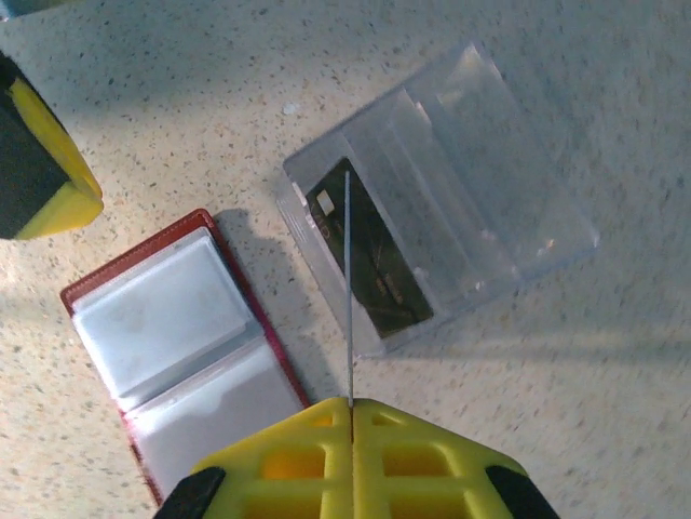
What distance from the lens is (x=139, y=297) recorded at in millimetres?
239

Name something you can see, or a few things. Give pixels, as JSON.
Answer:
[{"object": "thin blue card", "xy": [348, 281]}, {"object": "clear tray", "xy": [507, 195]}]

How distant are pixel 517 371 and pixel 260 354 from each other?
0.140 m

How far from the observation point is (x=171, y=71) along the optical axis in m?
0.260

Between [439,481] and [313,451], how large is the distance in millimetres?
22

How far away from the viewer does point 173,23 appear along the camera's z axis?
0.261 metres

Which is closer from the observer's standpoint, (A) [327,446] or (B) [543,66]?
(A) [327,446]

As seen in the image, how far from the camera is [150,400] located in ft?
0.776

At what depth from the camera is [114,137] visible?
26.1 centimetres

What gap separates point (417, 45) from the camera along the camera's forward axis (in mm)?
244

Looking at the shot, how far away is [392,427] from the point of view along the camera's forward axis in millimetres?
76

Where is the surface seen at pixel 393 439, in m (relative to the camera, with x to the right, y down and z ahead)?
(0.008, 0.030, 0.071)

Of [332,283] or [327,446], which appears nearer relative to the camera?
[327,446]

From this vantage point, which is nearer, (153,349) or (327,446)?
(327,446)

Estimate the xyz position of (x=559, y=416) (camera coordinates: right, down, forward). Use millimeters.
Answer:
(113, 81, 224)

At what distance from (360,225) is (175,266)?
111 millimetres

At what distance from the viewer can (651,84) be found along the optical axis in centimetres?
22.9

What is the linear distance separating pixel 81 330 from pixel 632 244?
1.019ft
